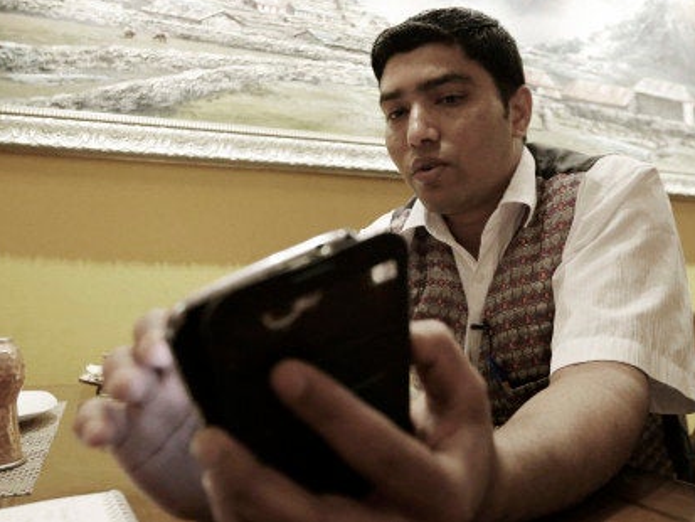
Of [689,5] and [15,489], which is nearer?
[15,489]

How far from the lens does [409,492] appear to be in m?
0.24

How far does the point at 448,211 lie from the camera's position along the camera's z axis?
97cm

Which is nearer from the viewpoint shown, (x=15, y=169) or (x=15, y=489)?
(x=15, y=489)

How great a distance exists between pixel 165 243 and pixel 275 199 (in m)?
0.27

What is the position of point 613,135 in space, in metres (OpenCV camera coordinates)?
(0.78, -0.37, 1.68)

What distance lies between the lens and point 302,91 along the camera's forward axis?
1461mm

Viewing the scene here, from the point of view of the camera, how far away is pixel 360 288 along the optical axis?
25 centimetres

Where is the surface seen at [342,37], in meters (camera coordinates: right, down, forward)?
(-0.01, -0.57, 1.51)

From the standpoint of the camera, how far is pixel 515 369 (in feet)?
2.59

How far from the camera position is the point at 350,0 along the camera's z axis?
1.53m

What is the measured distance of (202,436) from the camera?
22cm

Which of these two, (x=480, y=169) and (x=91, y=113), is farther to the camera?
(x=91, y=113)

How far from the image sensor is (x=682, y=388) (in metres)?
0.61

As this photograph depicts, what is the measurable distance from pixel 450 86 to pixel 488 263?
29 cm

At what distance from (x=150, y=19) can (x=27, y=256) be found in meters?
0.61

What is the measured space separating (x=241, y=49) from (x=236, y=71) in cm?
6

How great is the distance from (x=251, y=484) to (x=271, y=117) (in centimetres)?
129

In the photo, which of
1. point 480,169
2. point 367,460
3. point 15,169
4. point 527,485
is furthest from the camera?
point 15,169

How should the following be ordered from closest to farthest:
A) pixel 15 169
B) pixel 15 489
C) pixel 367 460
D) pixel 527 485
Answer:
pixel 367 460 → pixel 527 485 → pixel 15 489 → pixel 15 169

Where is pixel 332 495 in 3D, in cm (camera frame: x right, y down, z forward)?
(-1, 10, 24)

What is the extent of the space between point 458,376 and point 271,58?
133 cm

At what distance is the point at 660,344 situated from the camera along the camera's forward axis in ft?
1.98
